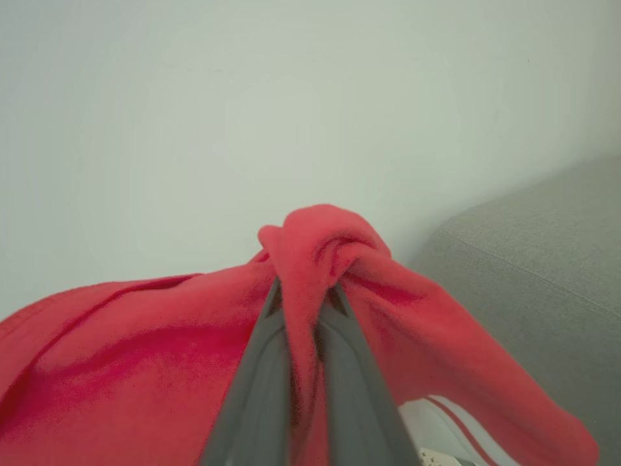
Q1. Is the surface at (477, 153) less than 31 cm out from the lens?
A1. no

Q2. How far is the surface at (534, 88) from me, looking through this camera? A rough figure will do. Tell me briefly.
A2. Roughly 70 cm.

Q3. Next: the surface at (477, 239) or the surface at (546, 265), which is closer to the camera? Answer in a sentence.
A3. The nearer one is the surface at (546, 265).

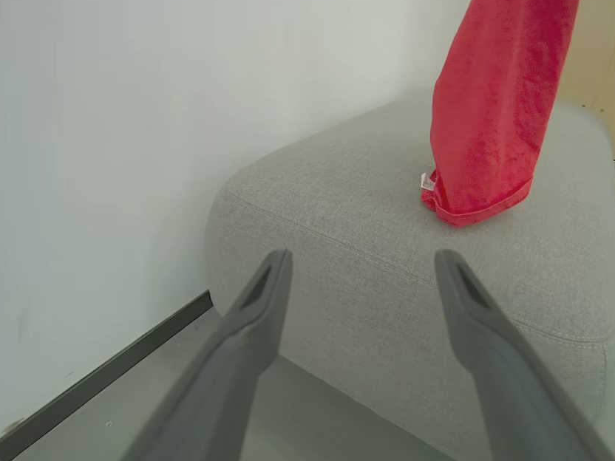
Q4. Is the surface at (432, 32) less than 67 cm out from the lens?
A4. no

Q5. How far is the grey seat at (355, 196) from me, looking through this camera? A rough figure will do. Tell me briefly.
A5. Roughly 44 cm.

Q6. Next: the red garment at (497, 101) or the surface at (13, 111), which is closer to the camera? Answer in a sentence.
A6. The nearer one is the red garment at (497, 101).

